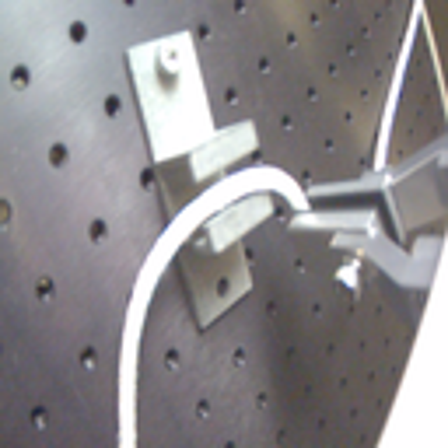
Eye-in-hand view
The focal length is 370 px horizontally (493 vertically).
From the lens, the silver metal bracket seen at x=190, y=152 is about 113 mm away.
